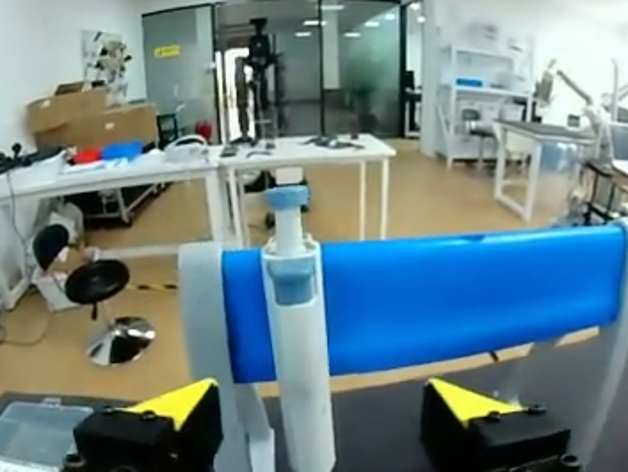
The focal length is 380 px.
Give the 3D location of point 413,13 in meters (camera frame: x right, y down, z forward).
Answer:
(1.493, -3.387, 4.889)

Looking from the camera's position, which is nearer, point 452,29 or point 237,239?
point 237,239

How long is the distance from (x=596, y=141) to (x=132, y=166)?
290.9 cm

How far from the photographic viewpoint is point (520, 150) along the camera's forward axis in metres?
3.758

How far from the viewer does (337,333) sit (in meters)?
0.185

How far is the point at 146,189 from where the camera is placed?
129.53 inches

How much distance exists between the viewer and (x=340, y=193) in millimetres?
3438

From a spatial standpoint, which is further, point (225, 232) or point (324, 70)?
point (324, 70)

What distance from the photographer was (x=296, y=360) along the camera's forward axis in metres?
0.151

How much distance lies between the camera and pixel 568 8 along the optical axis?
11.971 feet

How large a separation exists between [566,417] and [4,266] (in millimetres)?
2885

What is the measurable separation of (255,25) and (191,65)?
287.6cm

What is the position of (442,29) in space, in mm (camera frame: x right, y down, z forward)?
(1530, -2501, 3891)

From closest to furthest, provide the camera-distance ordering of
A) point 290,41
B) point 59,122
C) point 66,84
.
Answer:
point 59,122 → point 66,84 → point 290,41

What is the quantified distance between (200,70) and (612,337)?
5855mm

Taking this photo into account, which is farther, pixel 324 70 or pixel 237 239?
pixel 324 70

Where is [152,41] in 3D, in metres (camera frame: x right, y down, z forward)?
(-2.473, -2.971, 4.851)

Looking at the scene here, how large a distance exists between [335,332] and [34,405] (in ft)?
1.334

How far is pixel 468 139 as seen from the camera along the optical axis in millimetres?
4147

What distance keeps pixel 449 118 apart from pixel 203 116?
3524mm

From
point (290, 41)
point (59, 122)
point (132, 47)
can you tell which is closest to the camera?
point (59, 122)

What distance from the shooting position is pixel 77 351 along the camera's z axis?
152.7 cm

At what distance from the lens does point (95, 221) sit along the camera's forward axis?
2.923m
